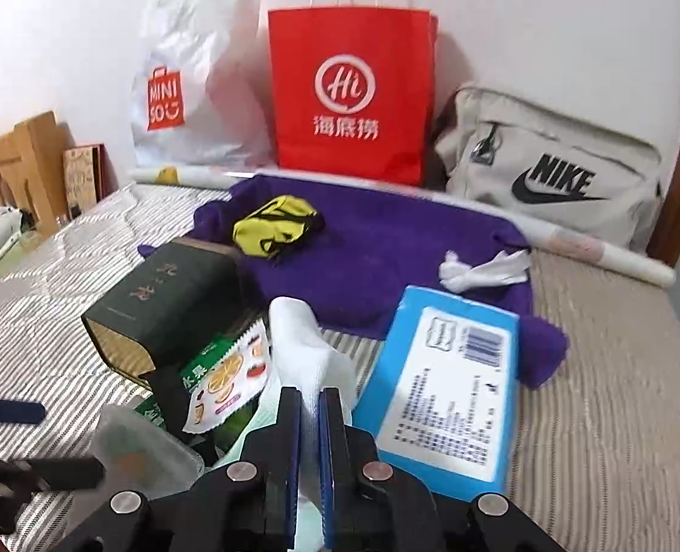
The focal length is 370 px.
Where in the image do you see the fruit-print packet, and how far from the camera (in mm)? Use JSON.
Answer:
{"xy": [229, 375], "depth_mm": 216}

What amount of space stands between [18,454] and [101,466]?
0.478ft

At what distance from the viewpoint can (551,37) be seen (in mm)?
431

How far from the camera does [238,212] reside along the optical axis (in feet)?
1.40

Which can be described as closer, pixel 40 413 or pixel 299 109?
pixel 40 413

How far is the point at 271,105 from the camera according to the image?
0.58 meters

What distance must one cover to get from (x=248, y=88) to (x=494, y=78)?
0.39 meters

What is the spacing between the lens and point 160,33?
44.4 cm

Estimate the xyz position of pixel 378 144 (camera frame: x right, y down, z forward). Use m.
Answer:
(0.057, -0.189, 0.510)

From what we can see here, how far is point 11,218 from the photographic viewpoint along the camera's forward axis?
88.8 cm

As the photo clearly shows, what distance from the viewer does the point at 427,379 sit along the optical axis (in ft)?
0.66

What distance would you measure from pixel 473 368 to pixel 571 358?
0.16 meters

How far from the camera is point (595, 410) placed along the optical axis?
247 mm

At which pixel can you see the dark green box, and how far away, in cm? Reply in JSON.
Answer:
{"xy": [163, 309], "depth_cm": 23.5}

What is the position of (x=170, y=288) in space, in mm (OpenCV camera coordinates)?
(-124, 8, 253)

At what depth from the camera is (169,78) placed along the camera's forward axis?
1.529ft

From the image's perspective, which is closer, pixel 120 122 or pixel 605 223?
pixel 605 223

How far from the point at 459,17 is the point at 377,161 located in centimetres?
28.7
